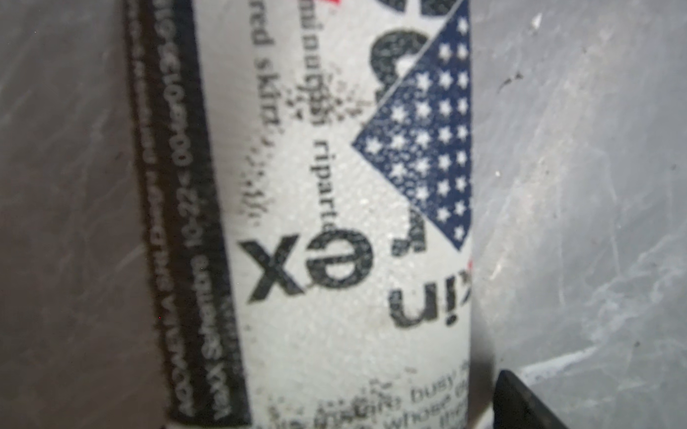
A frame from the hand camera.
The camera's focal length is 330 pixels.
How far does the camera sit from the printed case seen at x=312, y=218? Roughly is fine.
About 5 centimeters.
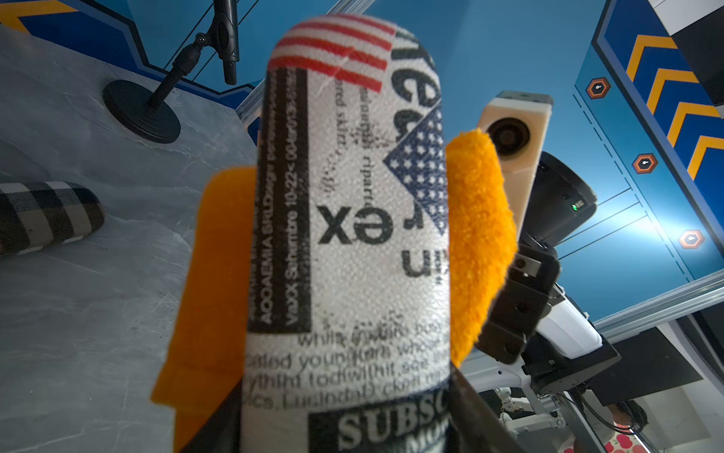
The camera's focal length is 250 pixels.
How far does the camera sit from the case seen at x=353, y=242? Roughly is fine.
About 6 centimeters.
